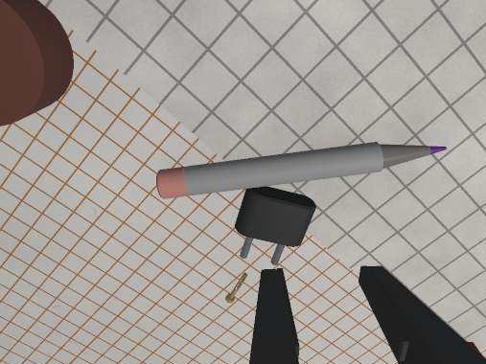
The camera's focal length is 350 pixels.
Q: Camera distance of the bolt at (231,296) (mm)?
A: 229 millimetres.
Q: Estimate the camera's range to the spot at pixel (149,283). Give it in mm.
A: 229 millimetres.
Q: What's the depth to the charger at (273,219) (mm)?
A: 189 millimetres.
Q: Tell me: the marker at (286,168) or the spot at pixel (172,251), which is nearer the camera?
A: The marker at (286,168).
Q: How far away from the viewer does the spot at pixel (405,23) sit (mm)?
A: 161 millimetres.
